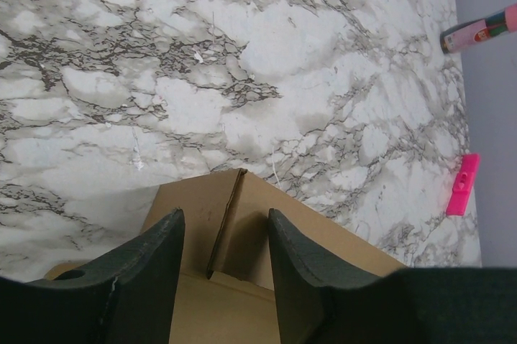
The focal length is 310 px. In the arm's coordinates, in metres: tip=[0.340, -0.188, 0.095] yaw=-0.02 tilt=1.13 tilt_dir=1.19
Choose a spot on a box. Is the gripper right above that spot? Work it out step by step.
Box: pixel (225, 301)
Where the gripper would land: (225, 215)
Offset right in the image ≈ 0.060 m
Offset up in the image ≈ -0.066 m
Image right, in the arm's axes = (cos(yaw), sin(yaw)) = (cos(-0.02), sin(-0.02)) = (1.000, -0.020)
Image up, in the arm's axes = (-sin(yaw), cos(yaw)) = (0.020, 1.000)
Move = offset right × image right + offset up × image up = 0.060 × (1.000, -0.020) + (-0.066) × (0.020, 1.000) = (0.059, -0.067) m
New position = tip + move = (0.340, -0.188) + (0.059, -0.067) = (0.399, -0.255) m
Distance to move = √(0.059² + (-0.067)²) = 0.089 m
Lined up (within 0.02 m)? 0.089 ≥ 0.02, so no
